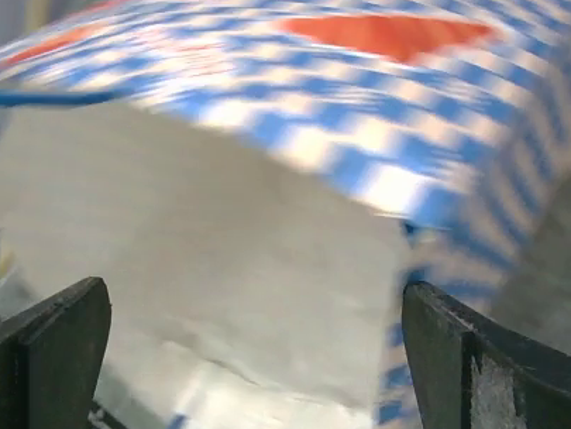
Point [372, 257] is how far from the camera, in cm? Approximately 43.0 cm
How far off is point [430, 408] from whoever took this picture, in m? Approximately 0.123 m
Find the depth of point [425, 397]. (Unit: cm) Approximately 12.7 cm
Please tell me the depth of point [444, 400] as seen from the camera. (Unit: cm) Approximately 11.3 cm
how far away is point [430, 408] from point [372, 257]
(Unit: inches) Approximately 12.2 in
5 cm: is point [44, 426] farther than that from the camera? Yes
